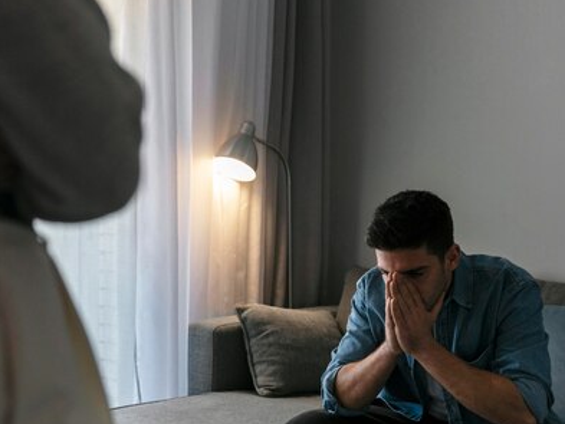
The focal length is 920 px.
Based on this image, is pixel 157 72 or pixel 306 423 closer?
pixel 306 423

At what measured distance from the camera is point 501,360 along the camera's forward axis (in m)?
2.05

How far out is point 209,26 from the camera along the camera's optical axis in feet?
11.0

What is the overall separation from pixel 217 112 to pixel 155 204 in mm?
436

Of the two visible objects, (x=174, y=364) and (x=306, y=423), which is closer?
(x=306, y=423)

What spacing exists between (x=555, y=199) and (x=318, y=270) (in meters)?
1.02

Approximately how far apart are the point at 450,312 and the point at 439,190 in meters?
1.28

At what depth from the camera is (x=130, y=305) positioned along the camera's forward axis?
314 centimetres

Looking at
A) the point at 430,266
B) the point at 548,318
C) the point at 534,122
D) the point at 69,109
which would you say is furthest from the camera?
the point at 534,122

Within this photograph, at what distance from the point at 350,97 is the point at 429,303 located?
70.3 inches

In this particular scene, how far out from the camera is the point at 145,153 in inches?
127

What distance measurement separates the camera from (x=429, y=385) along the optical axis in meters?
2.21

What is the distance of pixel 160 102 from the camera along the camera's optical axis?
10.6ft

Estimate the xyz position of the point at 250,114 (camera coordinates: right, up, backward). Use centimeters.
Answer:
(-12, 37, -349)

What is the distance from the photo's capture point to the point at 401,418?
7.31ft

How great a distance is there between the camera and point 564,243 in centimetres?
305

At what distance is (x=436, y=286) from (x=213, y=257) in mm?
1406

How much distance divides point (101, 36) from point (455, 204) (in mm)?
2719

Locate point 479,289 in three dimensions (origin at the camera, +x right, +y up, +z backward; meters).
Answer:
(0.47, -0.18, -2.16)

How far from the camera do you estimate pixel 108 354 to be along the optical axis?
318 centimetres

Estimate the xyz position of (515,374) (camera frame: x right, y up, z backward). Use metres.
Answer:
(0.51, -0.36, -1.99)

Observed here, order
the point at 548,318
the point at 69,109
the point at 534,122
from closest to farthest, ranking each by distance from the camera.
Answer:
the point at 69,109, the point at 548,318, the point at 534,122

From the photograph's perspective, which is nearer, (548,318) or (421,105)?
(548,318)
